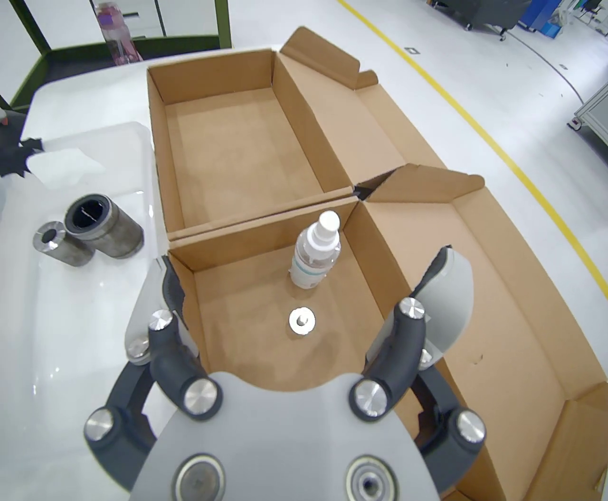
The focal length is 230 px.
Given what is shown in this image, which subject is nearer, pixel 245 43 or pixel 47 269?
pixel 47 269

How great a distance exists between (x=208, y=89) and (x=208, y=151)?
139mm

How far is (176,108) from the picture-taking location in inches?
15.60

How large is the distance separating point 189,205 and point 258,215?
13.3 cm

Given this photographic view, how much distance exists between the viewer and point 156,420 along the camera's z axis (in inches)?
8.61

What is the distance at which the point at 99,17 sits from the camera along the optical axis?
0.547m

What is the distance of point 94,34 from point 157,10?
796 mm

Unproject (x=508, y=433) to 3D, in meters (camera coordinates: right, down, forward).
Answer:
(0.198, 0.179, 0.185)

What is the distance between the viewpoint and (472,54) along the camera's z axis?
2.071 m

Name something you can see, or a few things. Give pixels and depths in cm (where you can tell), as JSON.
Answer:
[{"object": "small white spray bottle", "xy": [315, 251], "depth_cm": 18.4}, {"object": "clear plastic tray", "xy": [71, 309]}, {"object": "flat metal washer", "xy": [302, 321], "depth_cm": 26.4}]

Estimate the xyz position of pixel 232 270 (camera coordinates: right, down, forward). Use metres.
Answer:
(-0.080, 0.036, 0.285)

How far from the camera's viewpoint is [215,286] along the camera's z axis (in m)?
0.275

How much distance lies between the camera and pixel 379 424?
0.053m

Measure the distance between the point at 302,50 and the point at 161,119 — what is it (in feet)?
0.903

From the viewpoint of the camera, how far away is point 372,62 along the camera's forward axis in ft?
5.513

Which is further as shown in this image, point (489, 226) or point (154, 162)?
point (489, 226)

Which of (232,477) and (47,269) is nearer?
(232,477)

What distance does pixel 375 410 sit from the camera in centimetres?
5.3
